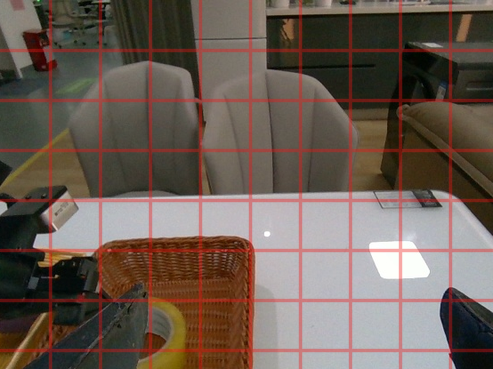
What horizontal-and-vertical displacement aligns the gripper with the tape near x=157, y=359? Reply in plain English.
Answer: Just 5.0 in left and 10.2 in down.
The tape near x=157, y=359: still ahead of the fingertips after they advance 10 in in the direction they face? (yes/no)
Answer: no
